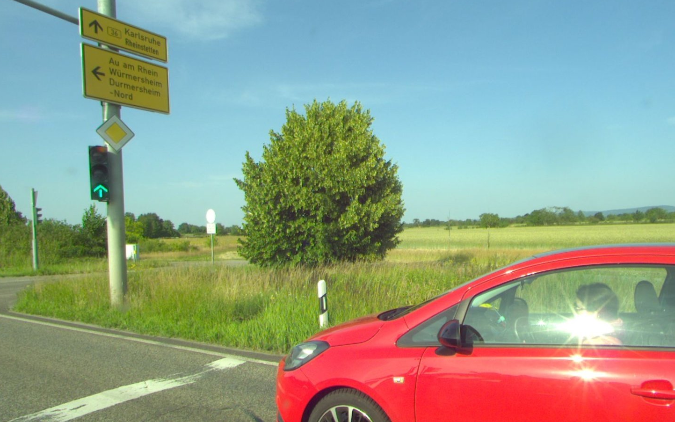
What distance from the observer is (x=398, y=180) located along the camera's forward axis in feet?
66.1

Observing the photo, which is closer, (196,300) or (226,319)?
(226,319)

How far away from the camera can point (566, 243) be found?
4338 cm

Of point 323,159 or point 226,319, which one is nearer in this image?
point 226,319

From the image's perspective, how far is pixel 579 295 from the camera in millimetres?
2355

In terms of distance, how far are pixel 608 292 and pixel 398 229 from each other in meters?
16.8

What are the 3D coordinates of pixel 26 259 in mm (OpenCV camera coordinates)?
(-17372, 2641, 26253)

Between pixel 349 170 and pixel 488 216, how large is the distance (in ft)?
83.1

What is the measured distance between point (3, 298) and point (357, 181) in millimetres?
11424

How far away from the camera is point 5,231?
29.1 meters

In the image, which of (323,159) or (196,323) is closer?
(196,323)

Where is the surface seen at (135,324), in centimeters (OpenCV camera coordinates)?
(-359, 196, 823)

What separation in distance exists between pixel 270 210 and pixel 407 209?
5937 millimetres

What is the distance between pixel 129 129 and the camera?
1075cm

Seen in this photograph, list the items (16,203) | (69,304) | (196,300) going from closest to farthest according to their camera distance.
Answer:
(196,300), (69,304), (16,203)

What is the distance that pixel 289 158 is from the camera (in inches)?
698

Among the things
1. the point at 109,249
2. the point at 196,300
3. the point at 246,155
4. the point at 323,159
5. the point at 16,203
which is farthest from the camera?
the point at 16,203

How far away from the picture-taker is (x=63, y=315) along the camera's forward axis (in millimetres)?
9532

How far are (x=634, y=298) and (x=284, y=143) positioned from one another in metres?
17.4

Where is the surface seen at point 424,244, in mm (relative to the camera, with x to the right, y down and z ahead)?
(10532, 3952, 55366)

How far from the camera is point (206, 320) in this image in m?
8.22

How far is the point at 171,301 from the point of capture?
941cm

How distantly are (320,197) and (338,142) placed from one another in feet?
8.56
